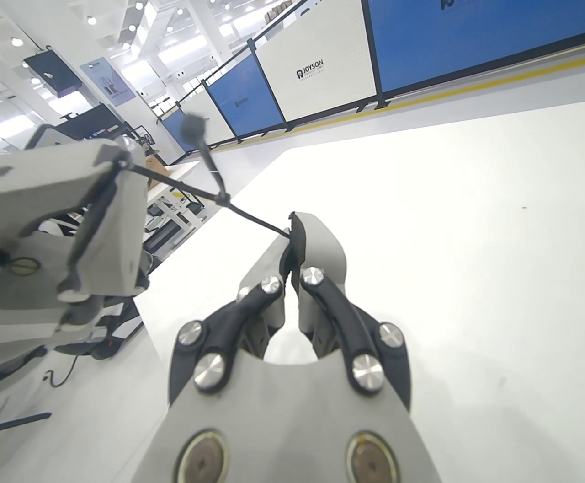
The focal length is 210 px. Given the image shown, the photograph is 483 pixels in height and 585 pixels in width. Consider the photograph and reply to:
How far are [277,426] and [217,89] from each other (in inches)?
160.56

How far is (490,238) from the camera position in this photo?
21.2 centimetres

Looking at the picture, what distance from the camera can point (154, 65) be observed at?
4088 millimetres

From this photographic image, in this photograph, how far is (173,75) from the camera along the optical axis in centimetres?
422.5

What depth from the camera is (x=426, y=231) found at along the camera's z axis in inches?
9.77

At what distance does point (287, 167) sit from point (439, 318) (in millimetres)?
474

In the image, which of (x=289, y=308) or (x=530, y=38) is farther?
(x=530, y=38)

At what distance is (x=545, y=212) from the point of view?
0.672ft

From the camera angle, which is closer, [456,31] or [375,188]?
[375,188]

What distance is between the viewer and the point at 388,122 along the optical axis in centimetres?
192.6

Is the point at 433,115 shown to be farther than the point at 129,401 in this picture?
Yes

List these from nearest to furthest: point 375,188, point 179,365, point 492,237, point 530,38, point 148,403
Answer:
point 179,365, point 492,237, point 375,188, point 148,403, point 530,38

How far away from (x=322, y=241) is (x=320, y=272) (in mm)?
22

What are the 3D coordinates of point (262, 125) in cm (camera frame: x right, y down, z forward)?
(-71.9, -164.4, 329.0)

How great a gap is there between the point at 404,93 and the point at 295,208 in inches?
96.21

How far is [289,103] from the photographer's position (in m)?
2.802

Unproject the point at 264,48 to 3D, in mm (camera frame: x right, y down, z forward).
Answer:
(-496, -2133, 2434)

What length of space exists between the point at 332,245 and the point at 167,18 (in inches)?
238.72

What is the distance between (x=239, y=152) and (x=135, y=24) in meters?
3.384

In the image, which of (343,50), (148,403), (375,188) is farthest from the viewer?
(343,50)

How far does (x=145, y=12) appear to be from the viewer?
147.24 inches

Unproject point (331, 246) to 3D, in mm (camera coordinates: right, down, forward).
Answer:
(13, 10, 105)

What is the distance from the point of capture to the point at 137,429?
0.957m
